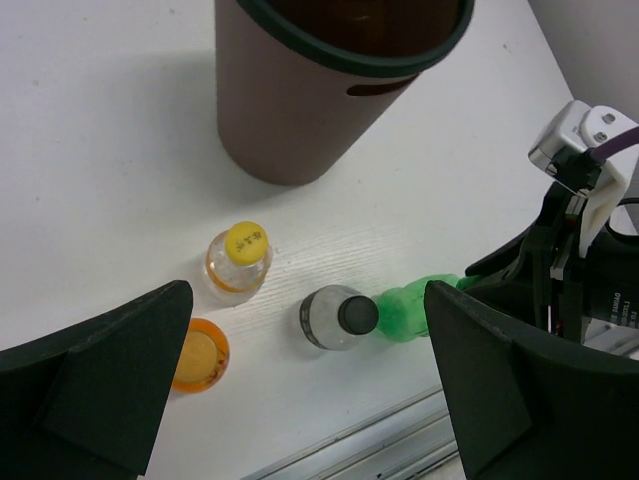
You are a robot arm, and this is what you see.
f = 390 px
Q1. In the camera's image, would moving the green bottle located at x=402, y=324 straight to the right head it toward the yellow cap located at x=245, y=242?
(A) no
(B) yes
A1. A

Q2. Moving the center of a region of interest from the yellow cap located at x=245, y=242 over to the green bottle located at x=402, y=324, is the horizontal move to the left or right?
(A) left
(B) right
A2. B

